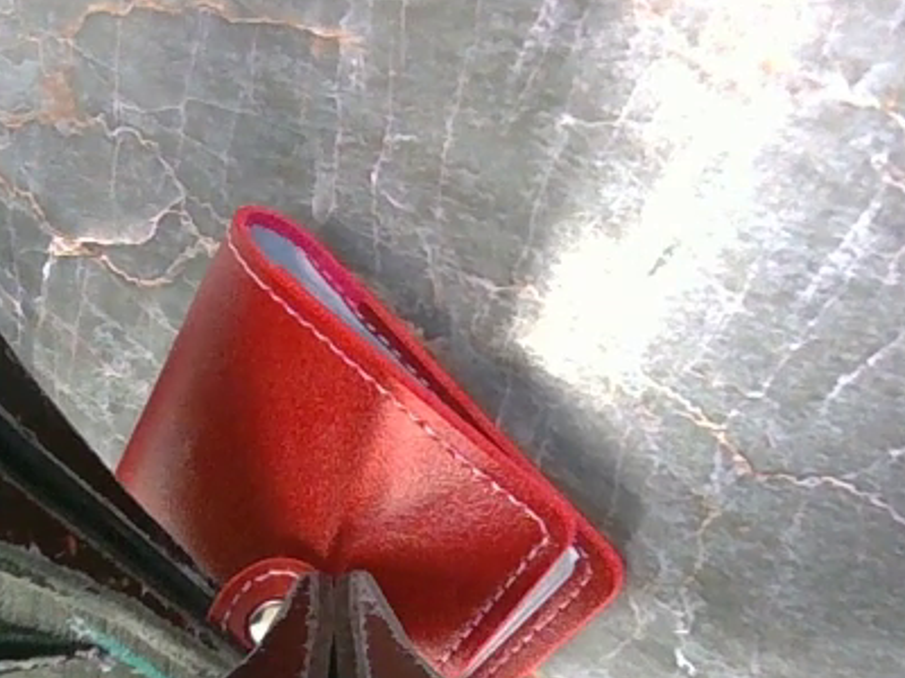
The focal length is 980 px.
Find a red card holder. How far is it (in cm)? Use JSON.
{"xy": [320, 459], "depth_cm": 15.1}
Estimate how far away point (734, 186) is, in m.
0.12
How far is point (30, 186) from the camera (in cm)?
19.6
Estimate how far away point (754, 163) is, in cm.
11.4
